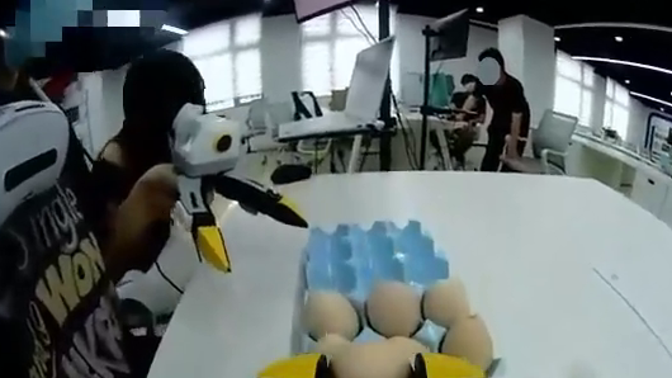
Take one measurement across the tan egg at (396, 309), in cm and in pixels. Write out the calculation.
True size ≈ 4.4 cm
Opposite edges: (365, 309), (420, 309)
Size in the image = 420 − 365 = 55 px
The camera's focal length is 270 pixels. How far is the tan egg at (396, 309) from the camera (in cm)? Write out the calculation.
Distance from the camera = focal length × true size / size in the image = 270 × 4.4 / 55 = 21.6 cm
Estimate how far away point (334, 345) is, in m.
0.164
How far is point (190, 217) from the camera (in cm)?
21.7
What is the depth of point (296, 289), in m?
0.286
